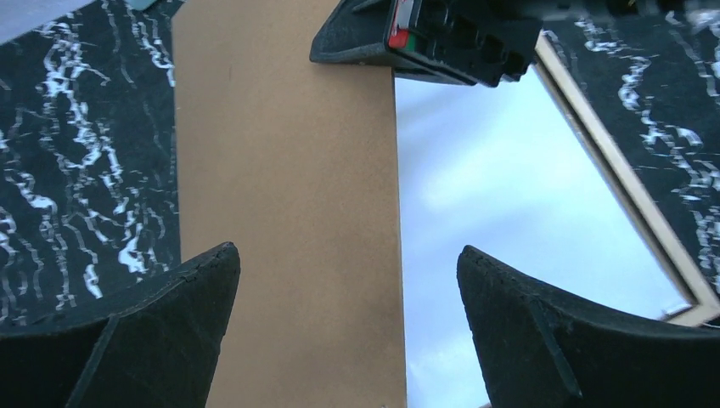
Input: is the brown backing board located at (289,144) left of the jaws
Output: yep
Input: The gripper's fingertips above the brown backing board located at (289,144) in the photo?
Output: nope
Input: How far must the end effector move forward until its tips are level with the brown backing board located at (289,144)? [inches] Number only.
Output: 3.5
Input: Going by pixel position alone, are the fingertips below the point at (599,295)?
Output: nope
